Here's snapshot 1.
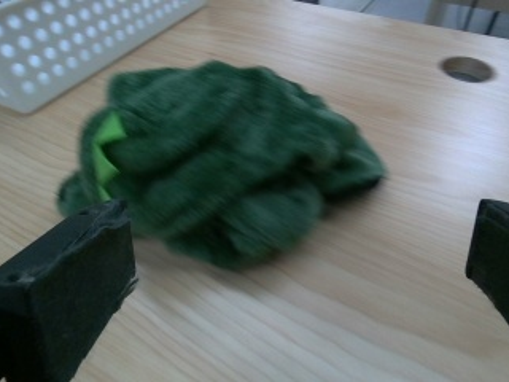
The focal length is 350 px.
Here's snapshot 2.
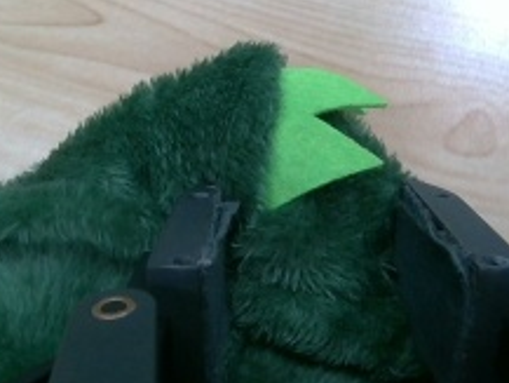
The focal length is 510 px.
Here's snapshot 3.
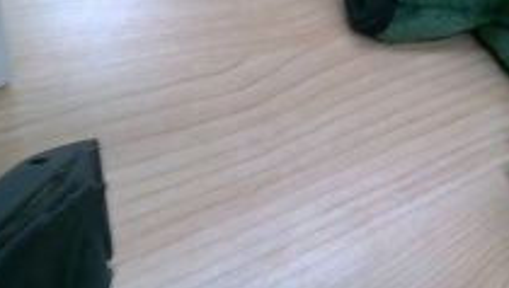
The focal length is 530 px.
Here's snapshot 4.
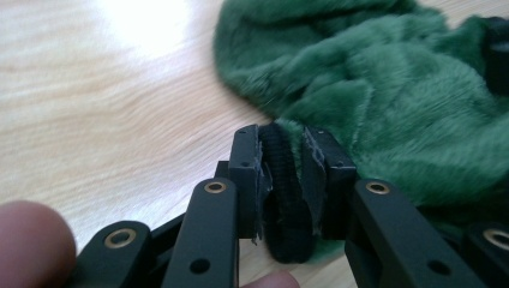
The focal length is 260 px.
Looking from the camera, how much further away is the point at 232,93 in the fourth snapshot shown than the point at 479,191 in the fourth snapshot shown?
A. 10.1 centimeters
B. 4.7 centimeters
B.
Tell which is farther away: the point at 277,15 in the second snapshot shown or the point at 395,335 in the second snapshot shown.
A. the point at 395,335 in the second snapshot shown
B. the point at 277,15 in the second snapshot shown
B.
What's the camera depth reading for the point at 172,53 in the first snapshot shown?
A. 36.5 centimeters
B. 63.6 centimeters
A.
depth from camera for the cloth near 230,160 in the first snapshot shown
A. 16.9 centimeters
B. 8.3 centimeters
A.
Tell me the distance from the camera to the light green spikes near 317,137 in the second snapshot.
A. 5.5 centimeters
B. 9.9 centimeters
B.
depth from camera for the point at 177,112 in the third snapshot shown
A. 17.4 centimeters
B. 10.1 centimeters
A.
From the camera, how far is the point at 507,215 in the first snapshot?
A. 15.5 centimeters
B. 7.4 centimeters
B.
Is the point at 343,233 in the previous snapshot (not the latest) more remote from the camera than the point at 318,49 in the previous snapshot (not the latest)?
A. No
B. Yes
A.
